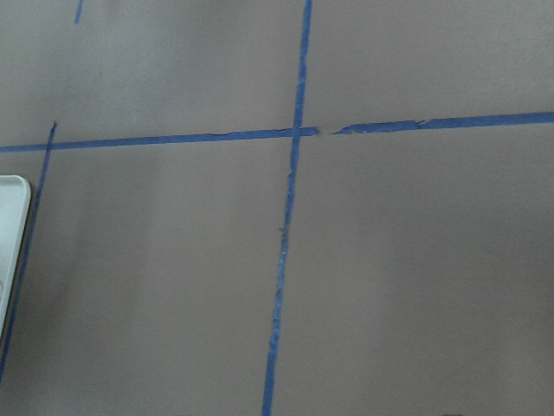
how far away is the spot at pixel (483, 225) from the camera in this shot Answer: 35.2 cm
the depth at the spot at pixel (152, 90)? Answer: 54.3 cm
How far is the spot at pixel (254, 395) from me, looking through this camera? Answer: 40.1 cm
camera to the spot at pixel (200, 170) longer than camera to the spot at pixel (421, 199)? Answer: yes
What's the depth of the spot at pixel (511, 74) in this frame? Answer: 36.8 cm
